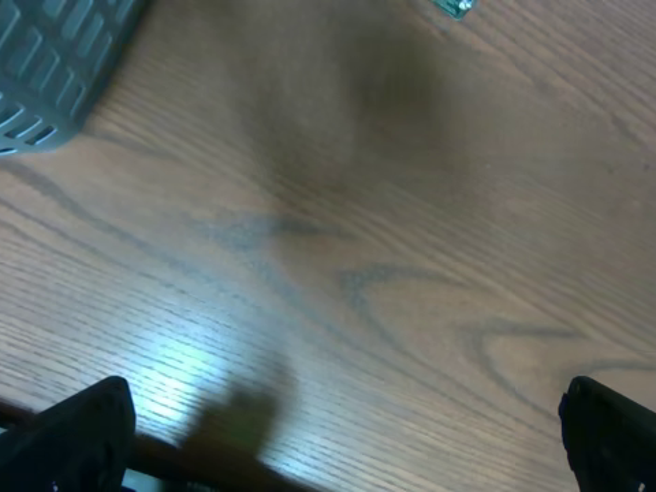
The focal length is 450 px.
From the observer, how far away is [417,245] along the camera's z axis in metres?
0.354

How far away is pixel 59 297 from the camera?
0.307m

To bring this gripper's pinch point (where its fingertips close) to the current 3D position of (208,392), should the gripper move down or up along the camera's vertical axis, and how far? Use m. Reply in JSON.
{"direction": "down", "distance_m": 0.072}

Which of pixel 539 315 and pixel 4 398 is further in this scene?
pixel 539 315

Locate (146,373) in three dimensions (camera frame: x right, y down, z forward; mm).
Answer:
(-127, 90, 315)

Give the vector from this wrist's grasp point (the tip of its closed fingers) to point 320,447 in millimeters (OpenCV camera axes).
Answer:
(-8, 118, 239)

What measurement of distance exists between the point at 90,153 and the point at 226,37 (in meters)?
0.130

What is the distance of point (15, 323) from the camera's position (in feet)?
0.992

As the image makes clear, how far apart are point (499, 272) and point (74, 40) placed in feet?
1.097

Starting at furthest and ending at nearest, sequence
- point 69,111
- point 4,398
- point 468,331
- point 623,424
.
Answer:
point 468,331 → point 4,398 → point 69,111 → point 623,424

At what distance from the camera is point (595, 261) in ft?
1.252

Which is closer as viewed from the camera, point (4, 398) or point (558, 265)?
point (4, 398)

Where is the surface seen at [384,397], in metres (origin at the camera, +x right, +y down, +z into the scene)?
(0.045, 0.118, 0.344)

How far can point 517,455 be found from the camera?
36.1 centimetres

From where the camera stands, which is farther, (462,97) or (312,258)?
(462,97)

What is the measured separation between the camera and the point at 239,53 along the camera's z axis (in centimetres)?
33.5

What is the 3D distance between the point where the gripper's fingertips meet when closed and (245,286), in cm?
24.2

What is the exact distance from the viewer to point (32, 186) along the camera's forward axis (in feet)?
1.008

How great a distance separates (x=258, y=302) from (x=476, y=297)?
0.576 feet

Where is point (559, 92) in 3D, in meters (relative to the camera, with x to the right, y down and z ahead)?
(0.204, -0.136, 0.382)

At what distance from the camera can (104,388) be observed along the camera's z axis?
8.7cm

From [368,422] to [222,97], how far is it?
27.0cm

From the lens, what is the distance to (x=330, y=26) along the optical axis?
349 mm

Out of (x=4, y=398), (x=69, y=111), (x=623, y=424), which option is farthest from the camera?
(x=4, y=398)

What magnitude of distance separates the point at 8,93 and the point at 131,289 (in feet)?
0.490

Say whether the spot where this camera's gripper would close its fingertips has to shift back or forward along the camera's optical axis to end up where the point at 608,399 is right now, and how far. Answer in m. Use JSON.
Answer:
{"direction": "back", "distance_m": 0.017}

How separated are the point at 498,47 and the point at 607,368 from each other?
0.970 feet
